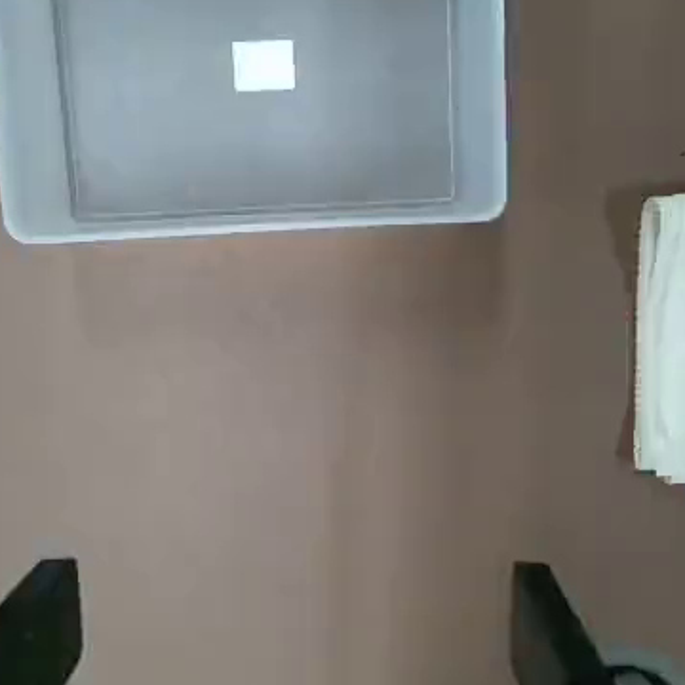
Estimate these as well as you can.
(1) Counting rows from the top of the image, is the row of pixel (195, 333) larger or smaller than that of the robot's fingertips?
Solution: smaller
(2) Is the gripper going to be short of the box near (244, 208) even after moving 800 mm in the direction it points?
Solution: no
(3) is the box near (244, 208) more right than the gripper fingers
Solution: no
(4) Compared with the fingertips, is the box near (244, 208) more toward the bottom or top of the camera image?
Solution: top
